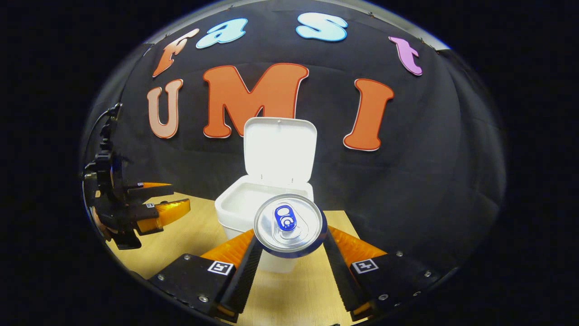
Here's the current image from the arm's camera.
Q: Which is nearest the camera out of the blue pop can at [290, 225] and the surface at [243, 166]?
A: The blue pop can at [290, 225].
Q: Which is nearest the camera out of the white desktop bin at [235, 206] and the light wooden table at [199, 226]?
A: The white desktop bin.
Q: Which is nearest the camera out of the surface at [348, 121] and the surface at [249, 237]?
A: The surface at [249, 237].
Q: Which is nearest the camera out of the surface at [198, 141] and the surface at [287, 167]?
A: The surface at [287, 167].
